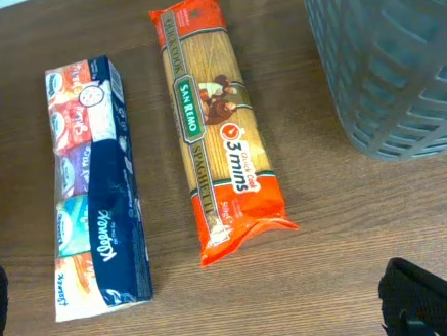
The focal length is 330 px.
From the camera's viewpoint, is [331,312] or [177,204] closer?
[331,312]

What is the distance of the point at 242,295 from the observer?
0.31 metres

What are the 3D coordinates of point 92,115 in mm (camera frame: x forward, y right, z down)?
(336, -135, -54)

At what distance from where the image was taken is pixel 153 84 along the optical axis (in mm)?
404

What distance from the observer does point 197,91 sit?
0.35m

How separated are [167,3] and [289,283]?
1.243 ft

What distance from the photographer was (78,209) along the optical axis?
302 mm

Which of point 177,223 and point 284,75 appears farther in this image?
point 284,75

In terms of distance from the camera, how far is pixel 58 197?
31.5cm

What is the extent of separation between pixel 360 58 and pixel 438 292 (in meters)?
0.15

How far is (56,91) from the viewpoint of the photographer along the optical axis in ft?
1.16

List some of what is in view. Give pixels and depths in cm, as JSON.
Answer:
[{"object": "spaghetti pack", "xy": [219, 121], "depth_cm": 33.2}, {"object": "Kleenex tissue pack", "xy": [96, 187], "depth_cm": 30.9}]

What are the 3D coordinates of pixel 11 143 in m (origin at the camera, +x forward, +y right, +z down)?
(0.415, -0.272, -0.032)

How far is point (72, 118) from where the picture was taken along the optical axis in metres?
0.34

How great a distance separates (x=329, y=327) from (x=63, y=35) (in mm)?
485

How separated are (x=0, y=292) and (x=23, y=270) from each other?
1.068 ft

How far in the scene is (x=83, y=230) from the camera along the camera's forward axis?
295 millimetres

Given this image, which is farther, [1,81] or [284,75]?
[1,81]
